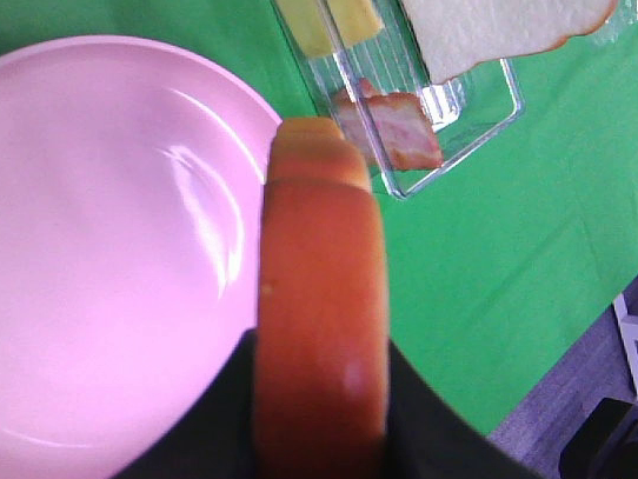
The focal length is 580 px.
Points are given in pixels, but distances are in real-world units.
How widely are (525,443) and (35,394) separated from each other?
1703mm

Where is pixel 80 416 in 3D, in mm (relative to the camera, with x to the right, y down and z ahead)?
(-111, 82, 275)

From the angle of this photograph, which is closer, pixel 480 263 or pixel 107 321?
pixel 107 321

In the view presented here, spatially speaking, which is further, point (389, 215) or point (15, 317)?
point (389, 215)

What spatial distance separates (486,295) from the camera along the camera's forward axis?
0.46 m

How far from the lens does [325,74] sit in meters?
0.34

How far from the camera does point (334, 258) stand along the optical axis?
8.0 cm

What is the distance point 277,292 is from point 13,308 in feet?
0.73

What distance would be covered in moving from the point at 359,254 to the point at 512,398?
45.2cm

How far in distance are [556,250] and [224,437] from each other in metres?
0.49

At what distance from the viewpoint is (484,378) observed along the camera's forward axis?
1.521 ft

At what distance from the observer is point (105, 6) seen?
283 millimetres

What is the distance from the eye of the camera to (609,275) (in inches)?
22.26

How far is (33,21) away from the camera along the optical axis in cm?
26.5

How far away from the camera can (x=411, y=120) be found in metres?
0.30

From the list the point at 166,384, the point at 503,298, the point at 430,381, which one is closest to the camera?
the point at 166,384

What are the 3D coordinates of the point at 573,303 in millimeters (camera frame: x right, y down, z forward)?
(229, 57, 532)

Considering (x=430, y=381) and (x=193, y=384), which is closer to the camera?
(x=193, y=384)

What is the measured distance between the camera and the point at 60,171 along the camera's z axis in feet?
0.88

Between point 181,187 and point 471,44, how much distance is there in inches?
8.30

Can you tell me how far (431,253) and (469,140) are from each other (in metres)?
0.09

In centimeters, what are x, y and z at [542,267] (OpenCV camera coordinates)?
(19.0, 2.4, 50.2)

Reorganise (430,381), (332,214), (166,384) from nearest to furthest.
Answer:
(332,214) < (166,384) < (430,381)
